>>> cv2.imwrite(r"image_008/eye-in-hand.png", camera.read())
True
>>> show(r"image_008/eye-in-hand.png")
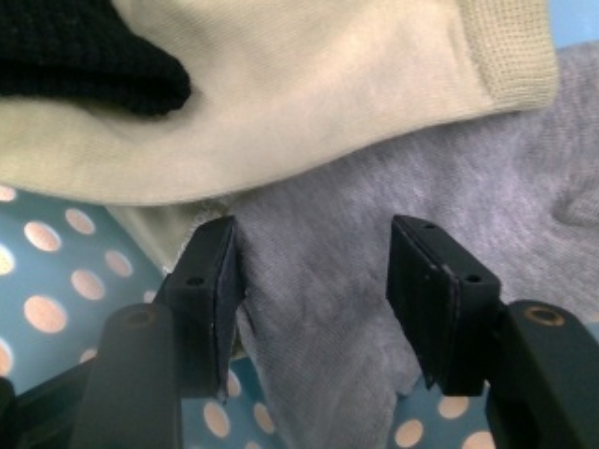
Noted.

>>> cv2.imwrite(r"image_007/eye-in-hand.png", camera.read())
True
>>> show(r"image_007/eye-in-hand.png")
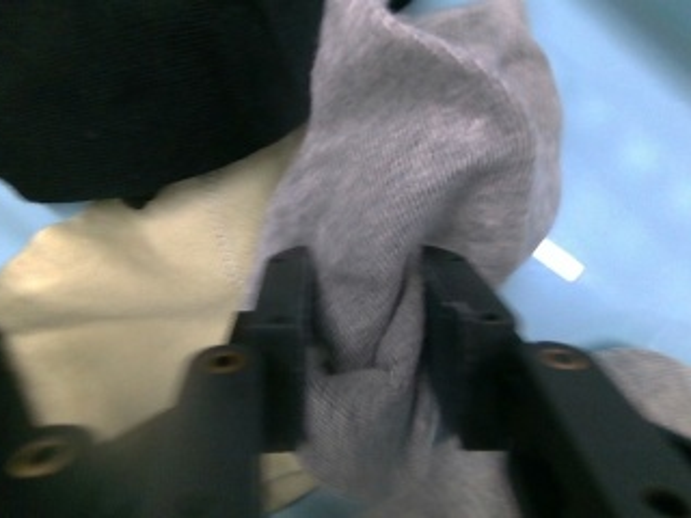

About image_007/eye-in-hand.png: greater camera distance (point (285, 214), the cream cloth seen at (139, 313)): the cream cloth seen at (139, 313)
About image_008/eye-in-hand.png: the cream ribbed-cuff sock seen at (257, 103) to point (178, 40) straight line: 0.026 m
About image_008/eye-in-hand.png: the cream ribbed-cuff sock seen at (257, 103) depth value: 0.106 m
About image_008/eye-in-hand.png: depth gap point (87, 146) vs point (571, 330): 0.026 m
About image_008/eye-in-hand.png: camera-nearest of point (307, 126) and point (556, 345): point (556, 345)
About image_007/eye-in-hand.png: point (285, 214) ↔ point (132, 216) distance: 0.049 m
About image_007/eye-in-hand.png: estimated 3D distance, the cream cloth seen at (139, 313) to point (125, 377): 0.018 m
